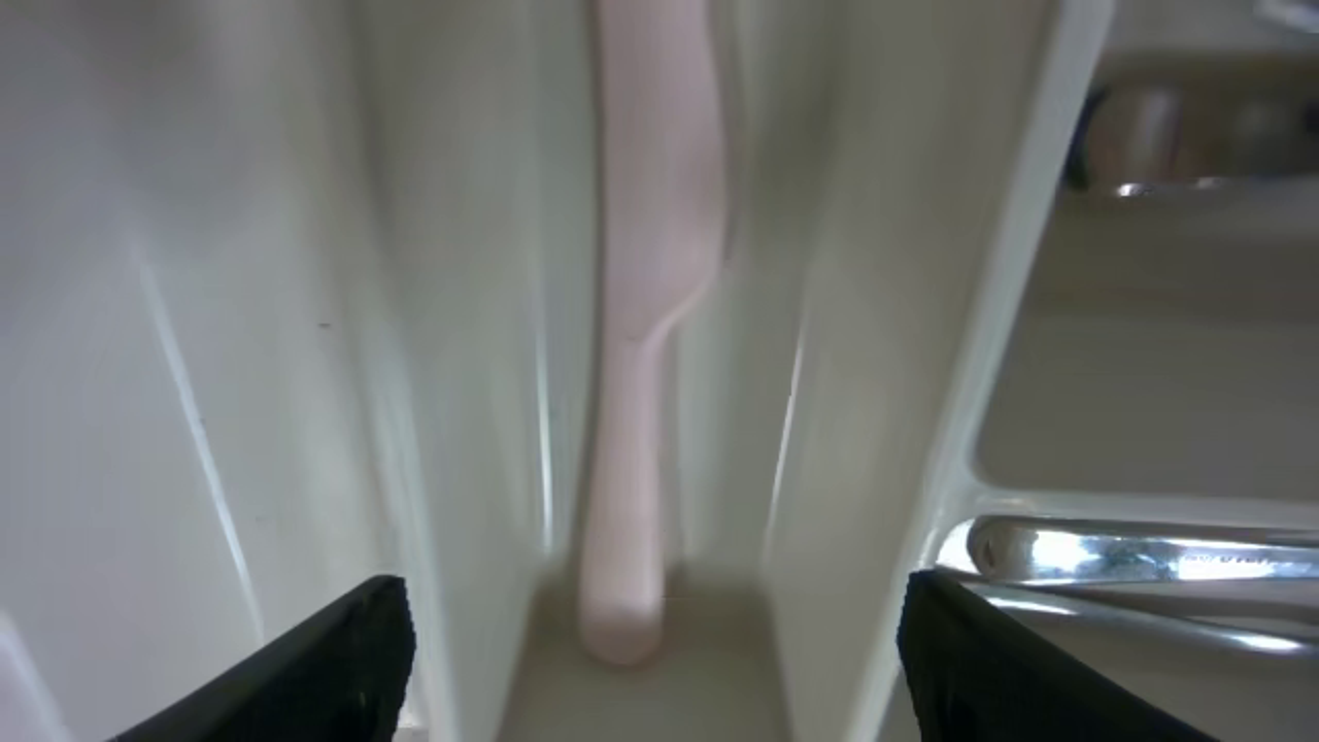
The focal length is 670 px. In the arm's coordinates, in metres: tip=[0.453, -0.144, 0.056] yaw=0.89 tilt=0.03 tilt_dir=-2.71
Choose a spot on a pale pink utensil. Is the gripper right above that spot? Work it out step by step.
Pale pink utensil: pixel (666, 196)
Where the gripper would land: (664, 414)
Gap right in the image ≈ -0.001 m
Gap up in the image ≈ 0.047 m
Image right, in the arm's axes = (cos(yaw), sin(yaw)) = (cos(0.89), sin(0.89)) = (0.629, 0.777)
Image up, in the arm's axes = (-sin(yaw), cos(yaw)) = (-0.777, 0.629)
Move = gap right * image right + gap up * image up = -0.001 * (0.629, 0.777) + 0.047 * (-0.777, 0.629) = (-0.037, 0.029) m
New position = tip + move = (0.453, -0.144) + (-0.037, 0.029) = (0.416, -0.115) m
Length of the move = sqrt((-0.037)^2 + 0.029^2) = 0.047 m
Lined up (within 0.02 m)? 0.047 >= 0.02, so no
